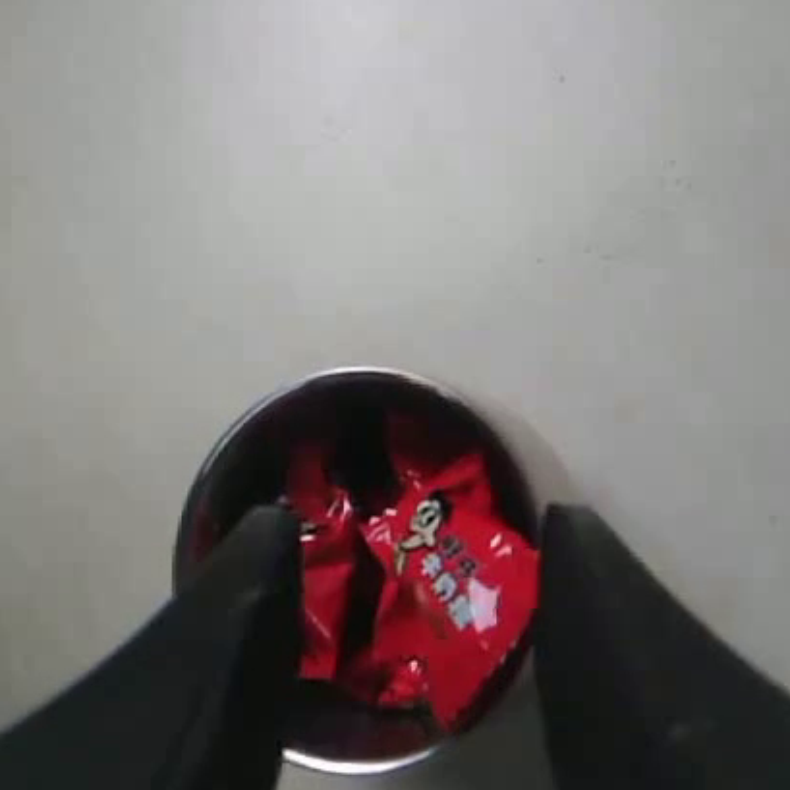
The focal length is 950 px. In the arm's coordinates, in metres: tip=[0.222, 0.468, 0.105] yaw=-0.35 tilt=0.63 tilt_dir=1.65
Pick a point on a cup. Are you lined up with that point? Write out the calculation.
Cup: pixel (354, 379)
Going straight down, the gripper lands at: (497, 561)
Error right in the picture ≈ -0.025 m
Error up in the picture ≈ 0.031 m
Picture right, in the arm's axes = (cos(yaw), sin(yaw)) = (cos(-0.35), sin(-0.35)) = (0.939, -0.343)
Picture up, in the arm's axes = (-sin(yaw), cos(yaw)) = (0.343, 0.939)
Move = error right × picture right + error up × picture up = -0.025 × (0.939, -0.343) + 0.031 × (0.343, 0.939) = (-0.013, 0.038) m
Target = tip + move = (0.222, 0.468) + (-0.013, 0.038) = (0.209, 0.506) m
Length of the move = √((-0.013)² + 0.038²) = 0.040 m
Lined up (within 0.02 m)? 0.040 ≥ 0.02, so no
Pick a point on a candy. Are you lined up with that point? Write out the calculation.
Candy: pixel (452, 599)
Going straight down, the gripper lands at: (497, 561)
Error right in the picture ≈ -0.008 m
Error up in the picture ≈ -0.007 m
Picture right, in the arm's axes = (cos(yaw), sin(yaw)) = (cos(-0.35), sin(-0.35)) = (0.939, -0.343)
Picture up, in the arm's axes = (-sin(yaw), cos(yaw)) = (0.343, 0.939)
Move = error right × picture right + error up × picture up = -0.008 × (0.939, -0.343) + (-0.007) × (0.343, 0.939) = (-0.010, -0.004) m
Target = tip + move = (0.222, 0.468) + (-0.010, -0.004) = (0.212, 0.464) m
Length of the move = √((-0.010)² + (-0.004)²) = 0.011 m
Lined up (within 0.02 m)? 0.011 < 0.02, so yes
